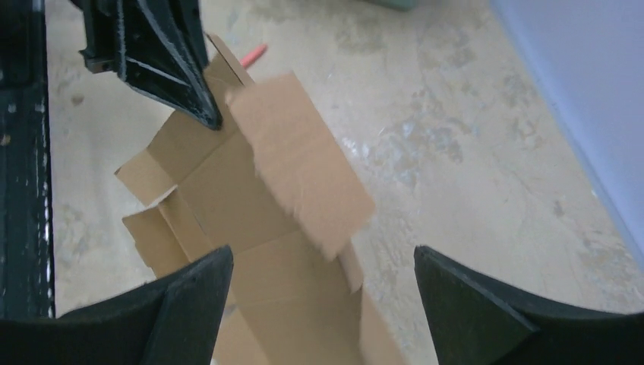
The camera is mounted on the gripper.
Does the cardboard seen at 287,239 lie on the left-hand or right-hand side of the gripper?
Left.

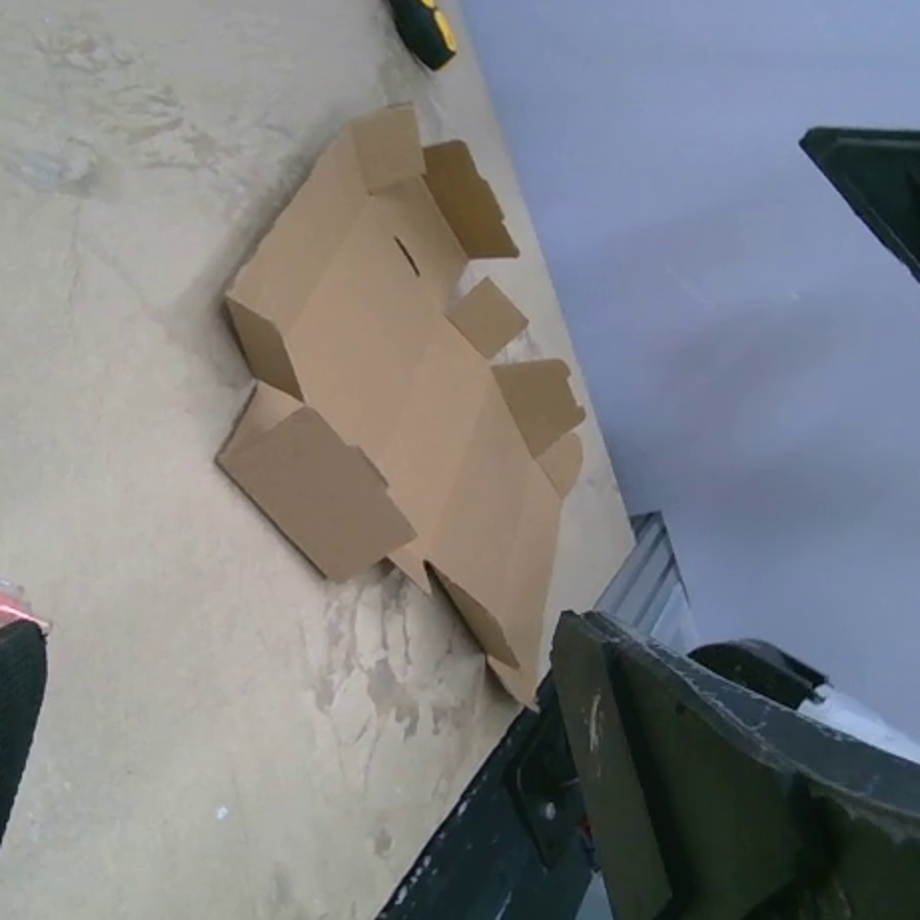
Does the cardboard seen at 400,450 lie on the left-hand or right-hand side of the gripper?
Right.

